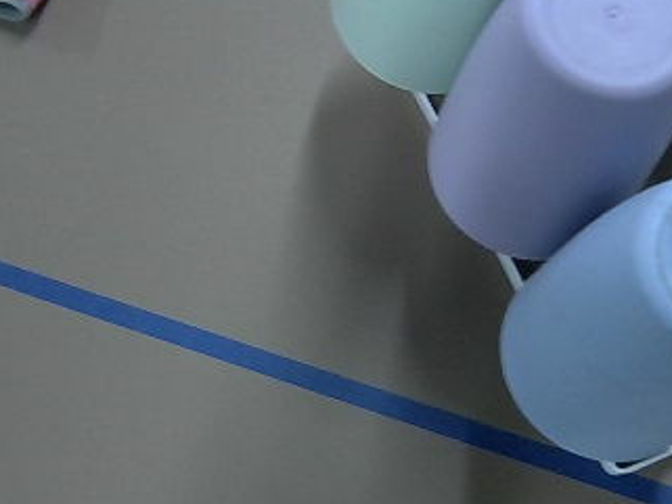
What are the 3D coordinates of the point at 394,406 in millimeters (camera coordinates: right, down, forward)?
(25, 65, 401)

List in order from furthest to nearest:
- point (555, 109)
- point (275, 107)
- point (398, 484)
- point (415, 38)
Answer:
point (275, 107)
point (398, 484)
point (415, 38)
point (555, 109)

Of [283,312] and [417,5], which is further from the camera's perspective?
[283,312]

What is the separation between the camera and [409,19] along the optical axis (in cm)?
34.1

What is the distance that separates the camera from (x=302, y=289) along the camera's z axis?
0.42 meters

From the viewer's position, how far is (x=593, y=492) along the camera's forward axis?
0.38 m

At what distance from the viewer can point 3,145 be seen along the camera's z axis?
452 millimetres

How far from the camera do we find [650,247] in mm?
247

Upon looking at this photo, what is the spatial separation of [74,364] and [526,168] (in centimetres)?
22.0

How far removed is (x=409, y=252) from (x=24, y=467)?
18.6 centimetres

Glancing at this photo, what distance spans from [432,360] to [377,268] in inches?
1.84

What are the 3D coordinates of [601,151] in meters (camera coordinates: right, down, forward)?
(0.079, -0.030, 0.285)

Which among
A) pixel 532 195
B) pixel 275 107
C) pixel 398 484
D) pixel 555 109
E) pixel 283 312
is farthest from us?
pixel 275 107

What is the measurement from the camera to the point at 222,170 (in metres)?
0.44

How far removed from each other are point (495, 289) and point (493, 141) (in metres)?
0.12

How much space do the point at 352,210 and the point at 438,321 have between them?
2.47 inches

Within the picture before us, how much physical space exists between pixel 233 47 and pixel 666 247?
10.44 inches

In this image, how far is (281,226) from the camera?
1.405 ft

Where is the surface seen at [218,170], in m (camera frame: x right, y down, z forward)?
(-0.052, -0.036, 0.439)

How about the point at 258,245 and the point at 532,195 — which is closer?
the point at 532,195

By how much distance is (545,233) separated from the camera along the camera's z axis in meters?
0.33

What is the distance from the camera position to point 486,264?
16.32 inches
